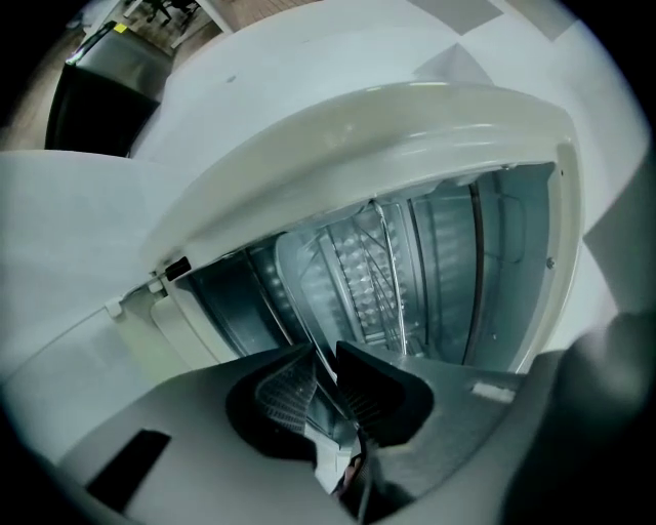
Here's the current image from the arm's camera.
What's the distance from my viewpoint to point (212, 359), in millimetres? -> ~72 mm.
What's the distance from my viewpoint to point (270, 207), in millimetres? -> ~43 mm.
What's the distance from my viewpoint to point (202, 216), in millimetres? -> ~44 mm.
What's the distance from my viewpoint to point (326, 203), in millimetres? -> ~42 mm.
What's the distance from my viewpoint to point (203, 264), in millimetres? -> ~54 mm.
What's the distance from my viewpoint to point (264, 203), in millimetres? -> ~42 mm.
